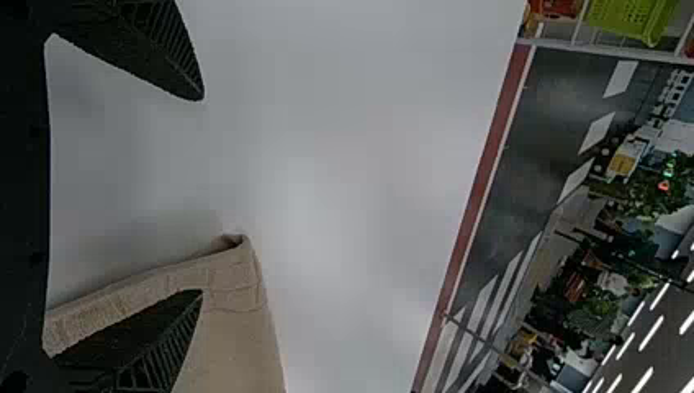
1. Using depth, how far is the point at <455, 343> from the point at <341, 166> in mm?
5097
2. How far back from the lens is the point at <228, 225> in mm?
266
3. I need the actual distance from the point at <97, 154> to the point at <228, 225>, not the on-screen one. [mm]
101
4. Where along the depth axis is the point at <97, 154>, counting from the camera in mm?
186
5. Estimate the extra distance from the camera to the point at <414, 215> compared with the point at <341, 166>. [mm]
152
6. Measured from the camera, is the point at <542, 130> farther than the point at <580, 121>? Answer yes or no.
No.
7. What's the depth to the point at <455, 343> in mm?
4770
